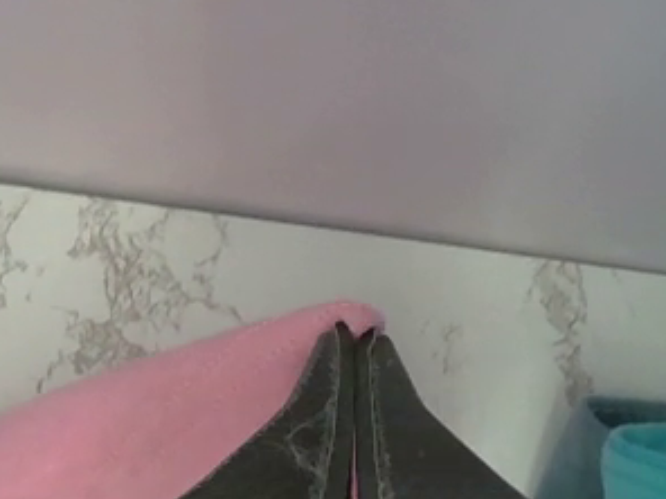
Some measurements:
[request] Calculate the distance from the spot at (174, 187) to the spot at (30, 306). Use centimetres. Tell me briefly.
[reply] 6.6 centimetres
[request] Tell me how far into the scene the spot at (201, 115) sits, measured from the camera. Use centimetres. Tell me briefly.
[reply] Roughly 26.2 centimetres from the viewpoint.
[request] the depth at the spot at (169, 7)? Use centimetres. Tell me briefly.
[reply] 21.2 centimetres.
